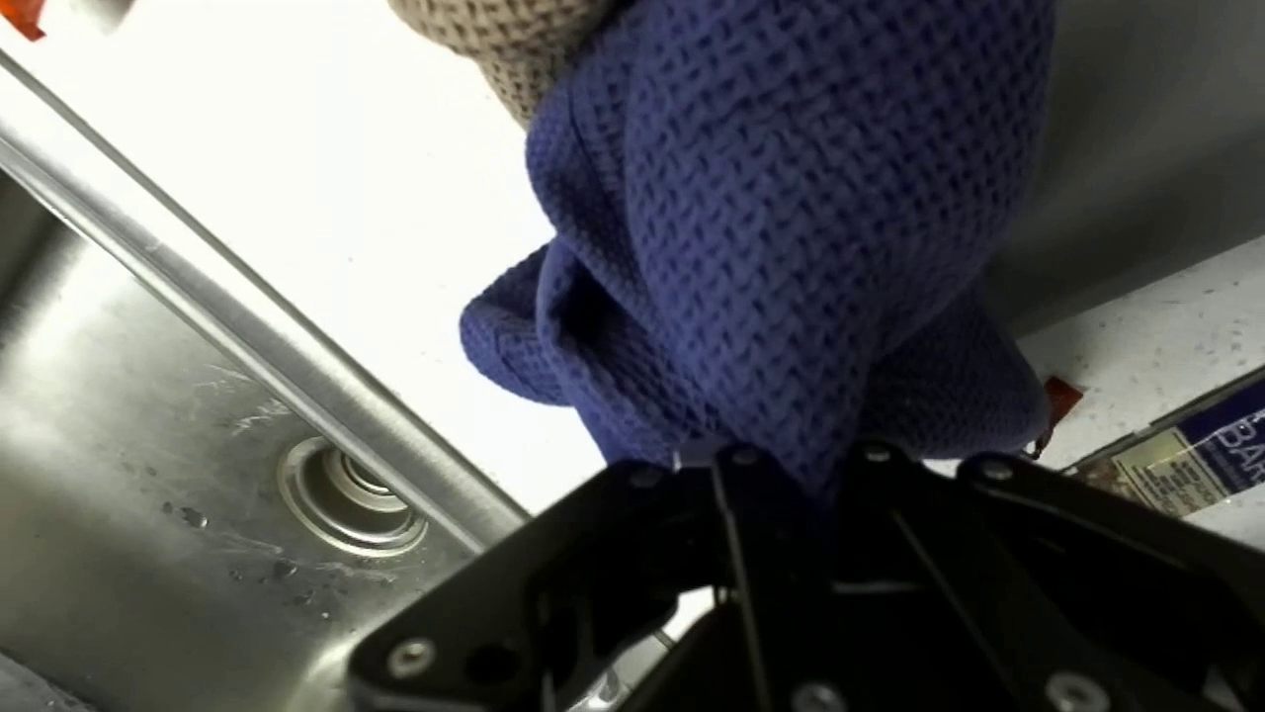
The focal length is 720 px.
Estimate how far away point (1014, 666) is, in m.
0.074
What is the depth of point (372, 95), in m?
0.249
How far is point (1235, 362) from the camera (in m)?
0.249
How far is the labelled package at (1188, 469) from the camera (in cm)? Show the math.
True size: about 3.4 cm
Edge pixels: (1163, 418), (1207, 506)
Apparent size = sqrt((1207 - 1163)^2 + (506 - 418)^2) = 98 px
Depth = focal length * true size / apparent size = 720 * 3.4 / 98 = 25.0 cm
